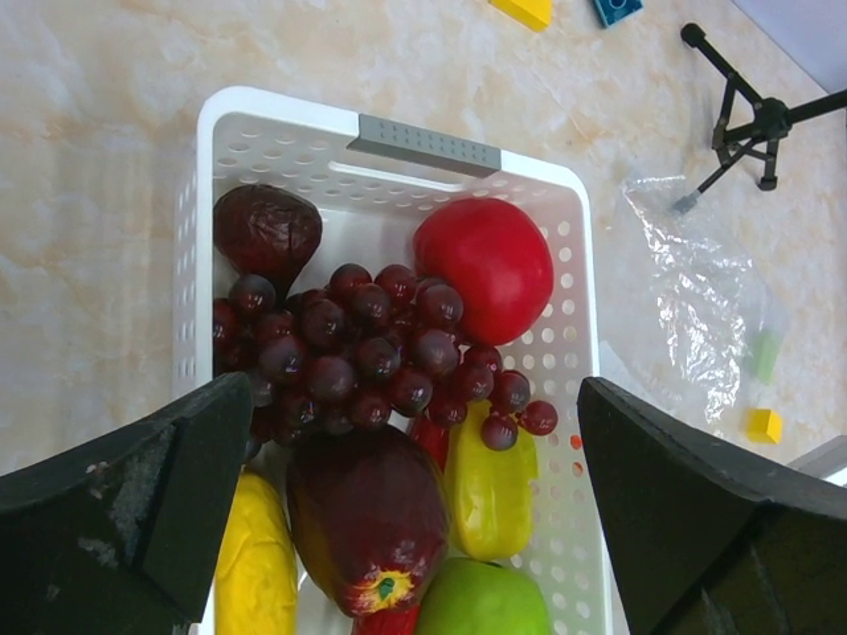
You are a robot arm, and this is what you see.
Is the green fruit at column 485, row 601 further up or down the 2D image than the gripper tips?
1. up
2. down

2. down

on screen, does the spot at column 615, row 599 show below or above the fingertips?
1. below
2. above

1. below

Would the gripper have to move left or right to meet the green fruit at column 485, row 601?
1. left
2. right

2. right

